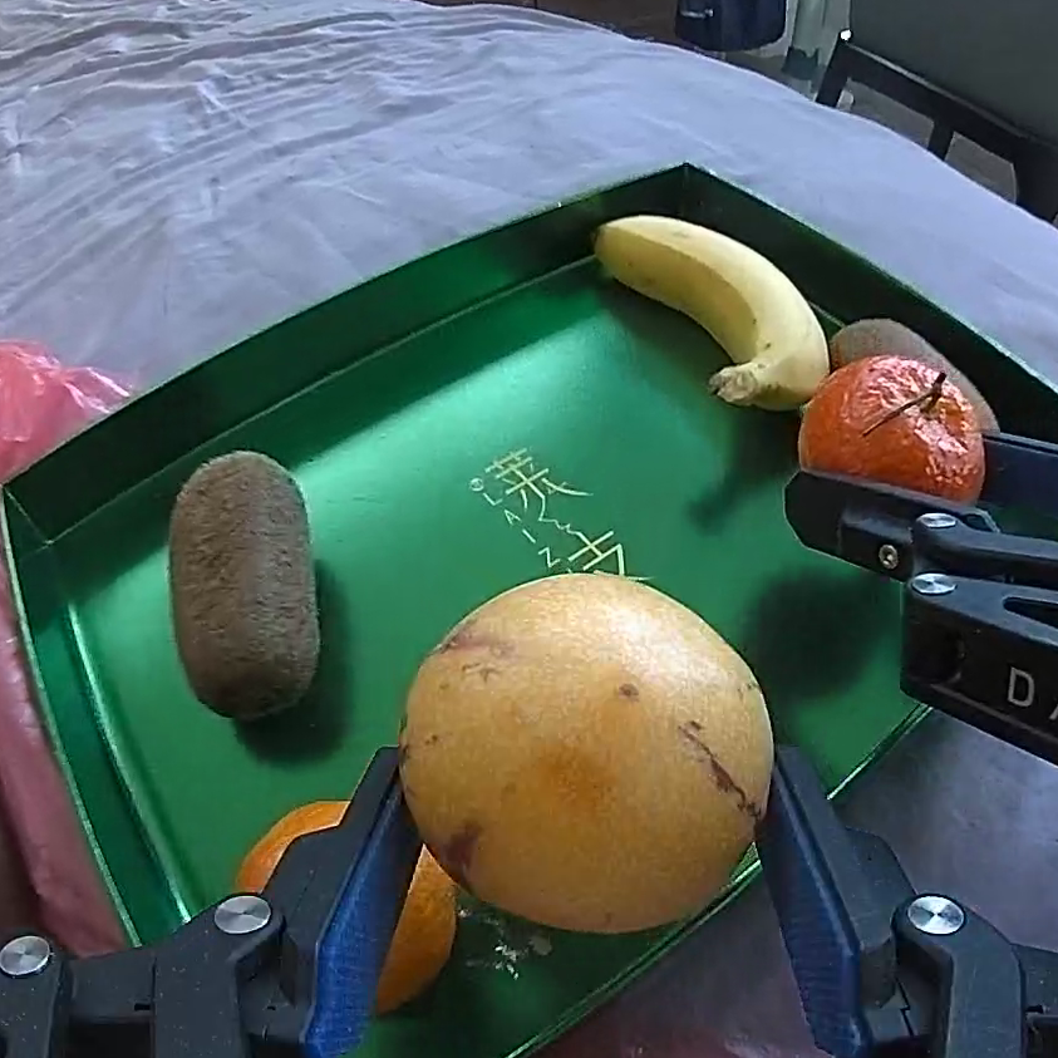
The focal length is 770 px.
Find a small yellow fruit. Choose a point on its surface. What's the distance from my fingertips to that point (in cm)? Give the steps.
Where the fingertips would meet: pixel (579, 768), depth ≈ 13.1 cm
Small yellow fruit: pixel (589, 742), depth ≈ 8.7 cm
Ahead = object depth − fingertip depth = 8.7 − 13.1 = -4.4 cm
Right of the fingertips ≈ 0.1 cm
Down from the fingertips ≈ -1.5 cm
Total distance = √(ahead² + right² + down²) = √((-4.4)² + 0.1² + (-1.5)²) = 4.6 cm
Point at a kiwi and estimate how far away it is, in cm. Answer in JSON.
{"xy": [240, 550], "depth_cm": 17.8}
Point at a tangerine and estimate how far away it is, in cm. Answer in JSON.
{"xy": [889, 419], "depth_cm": 16.3}
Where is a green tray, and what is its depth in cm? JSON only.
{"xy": [485, 419], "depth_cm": 24.6}
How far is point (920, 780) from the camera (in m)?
0.172
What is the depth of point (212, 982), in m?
0.061
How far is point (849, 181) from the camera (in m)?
0.350
